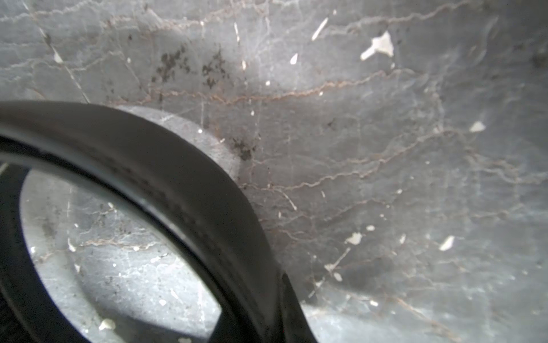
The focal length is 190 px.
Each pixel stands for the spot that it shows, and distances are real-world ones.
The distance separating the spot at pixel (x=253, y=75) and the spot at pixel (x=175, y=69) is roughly 34 mm.
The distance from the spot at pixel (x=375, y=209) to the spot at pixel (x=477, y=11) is 72 mm.
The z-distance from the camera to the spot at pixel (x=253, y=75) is 78 mm.
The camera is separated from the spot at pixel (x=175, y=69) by 81 mm.
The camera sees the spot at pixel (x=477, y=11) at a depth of 65 mm.
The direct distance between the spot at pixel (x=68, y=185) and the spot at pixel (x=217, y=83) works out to 94 mm.
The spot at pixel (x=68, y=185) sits 100 mm from the camera.
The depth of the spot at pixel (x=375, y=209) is 83 mm.
